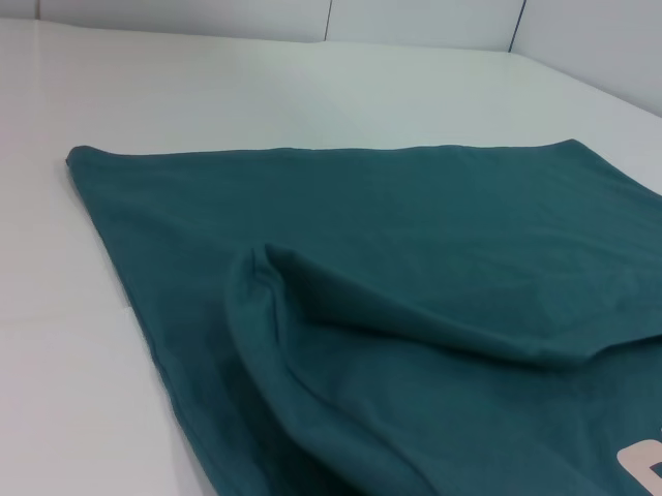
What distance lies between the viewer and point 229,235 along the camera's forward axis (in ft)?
1.35

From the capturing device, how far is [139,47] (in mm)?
752

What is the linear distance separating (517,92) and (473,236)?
19.33 inches

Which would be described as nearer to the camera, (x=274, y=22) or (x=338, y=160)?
(x=338, y=160)

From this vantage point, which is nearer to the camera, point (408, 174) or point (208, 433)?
point (208, 433)

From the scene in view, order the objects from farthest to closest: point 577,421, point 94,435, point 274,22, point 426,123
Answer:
point 274,22 > point 426,123 > point 577,421 > point 94,435

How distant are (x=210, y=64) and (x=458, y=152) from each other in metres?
0.32

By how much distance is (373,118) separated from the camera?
0.68 meters

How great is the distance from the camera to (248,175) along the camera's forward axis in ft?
1.64

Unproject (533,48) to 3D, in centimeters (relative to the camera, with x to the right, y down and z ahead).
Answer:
(36.1, -35.4, 109.7)

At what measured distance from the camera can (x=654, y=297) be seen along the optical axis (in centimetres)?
43.8

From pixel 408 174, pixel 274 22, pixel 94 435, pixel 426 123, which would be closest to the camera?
pixel 94 435

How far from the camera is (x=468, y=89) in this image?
855 millimetres

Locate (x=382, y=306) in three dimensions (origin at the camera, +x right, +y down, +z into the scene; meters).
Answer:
(0.032, 0.030, 0.344)

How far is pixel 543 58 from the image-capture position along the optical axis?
1.08m

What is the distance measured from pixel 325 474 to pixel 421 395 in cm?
7.4

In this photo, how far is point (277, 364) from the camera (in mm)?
312

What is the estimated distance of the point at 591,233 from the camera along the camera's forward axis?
0.51 m

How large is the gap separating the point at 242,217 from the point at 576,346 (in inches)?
9.01

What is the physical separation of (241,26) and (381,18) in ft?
0.74

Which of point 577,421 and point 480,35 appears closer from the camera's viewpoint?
point 577,421

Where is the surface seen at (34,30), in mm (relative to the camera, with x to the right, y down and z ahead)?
(-332, -255, 730)

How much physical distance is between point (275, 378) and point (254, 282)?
7.1 cm
